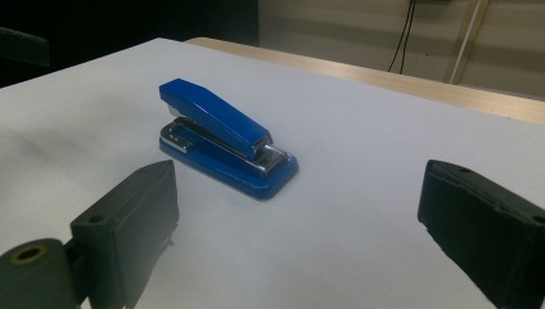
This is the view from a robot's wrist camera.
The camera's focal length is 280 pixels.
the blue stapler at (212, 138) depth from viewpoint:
23.1 centimeters
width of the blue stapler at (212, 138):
5.7 centimeters
